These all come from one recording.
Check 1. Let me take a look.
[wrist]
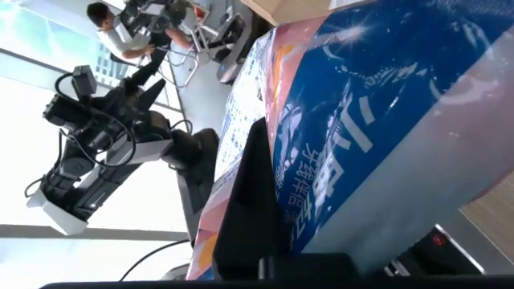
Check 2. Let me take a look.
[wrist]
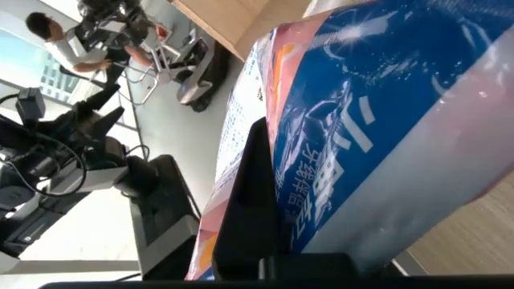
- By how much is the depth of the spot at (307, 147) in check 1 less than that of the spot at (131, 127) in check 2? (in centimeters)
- 288.5 cm
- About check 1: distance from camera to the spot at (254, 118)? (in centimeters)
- About 12.8 cm
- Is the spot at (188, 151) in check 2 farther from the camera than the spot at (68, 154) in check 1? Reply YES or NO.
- YES
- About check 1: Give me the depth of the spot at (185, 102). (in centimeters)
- About 311.1 cm
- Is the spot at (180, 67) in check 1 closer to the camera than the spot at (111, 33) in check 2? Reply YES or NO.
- NO
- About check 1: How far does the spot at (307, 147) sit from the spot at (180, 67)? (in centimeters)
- About 373.9 cm
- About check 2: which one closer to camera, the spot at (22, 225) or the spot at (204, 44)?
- The spot at (22, 225)
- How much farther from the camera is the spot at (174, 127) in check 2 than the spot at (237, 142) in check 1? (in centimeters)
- 235.9 cm
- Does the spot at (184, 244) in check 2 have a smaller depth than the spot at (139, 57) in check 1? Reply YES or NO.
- YES
